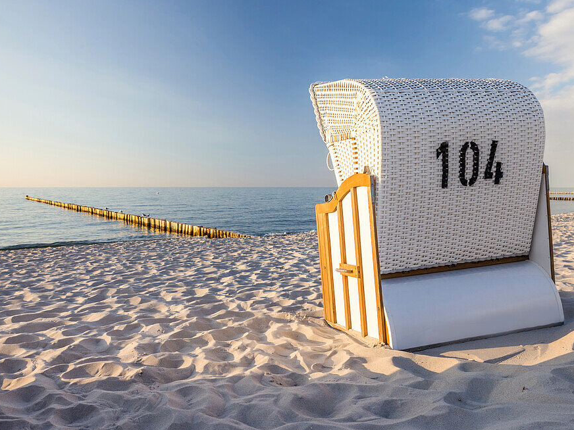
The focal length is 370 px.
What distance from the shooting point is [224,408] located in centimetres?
203

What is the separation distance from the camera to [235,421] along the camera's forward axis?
6.13 feet

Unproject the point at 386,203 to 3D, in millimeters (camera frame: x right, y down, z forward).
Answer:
(699, -80, 2641)

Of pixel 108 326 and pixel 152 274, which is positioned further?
pixel 152 274

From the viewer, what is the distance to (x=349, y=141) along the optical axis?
3056mm

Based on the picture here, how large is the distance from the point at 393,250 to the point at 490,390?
1.05 meters

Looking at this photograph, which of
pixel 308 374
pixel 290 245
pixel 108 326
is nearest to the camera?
pixel 308 374

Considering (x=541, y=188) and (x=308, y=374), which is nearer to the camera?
(x=308, y=374)

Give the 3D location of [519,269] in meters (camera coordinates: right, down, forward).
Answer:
(1.88, 0.44, 3.07)

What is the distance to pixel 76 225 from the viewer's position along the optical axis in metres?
22.4

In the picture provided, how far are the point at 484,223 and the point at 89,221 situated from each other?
25632 mm

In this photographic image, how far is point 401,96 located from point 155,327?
114 inches

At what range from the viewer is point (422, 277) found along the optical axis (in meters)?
2.89

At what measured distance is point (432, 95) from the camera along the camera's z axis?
2720 millimetres

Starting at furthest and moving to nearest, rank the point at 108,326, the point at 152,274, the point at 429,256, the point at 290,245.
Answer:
the point at 290,245 > the point at 152,274 > the point at 108,326 > the point at 429,256

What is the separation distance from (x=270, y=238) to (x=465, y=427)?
9.54 m

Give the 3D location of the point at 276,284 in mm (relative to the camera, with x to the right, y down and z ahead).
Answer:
(-142, 949, 5096)

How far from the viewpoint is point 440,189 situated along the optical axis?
2.74m

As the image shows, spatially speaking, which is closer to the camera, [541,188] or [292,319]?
[541,188]

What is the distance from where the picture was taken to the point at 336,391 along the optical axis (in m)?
2.15

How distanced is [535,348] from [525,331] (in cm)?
31

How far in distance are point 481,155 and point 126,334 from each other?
3.29 meters

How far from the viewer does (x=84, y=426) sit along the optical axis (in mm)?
1859
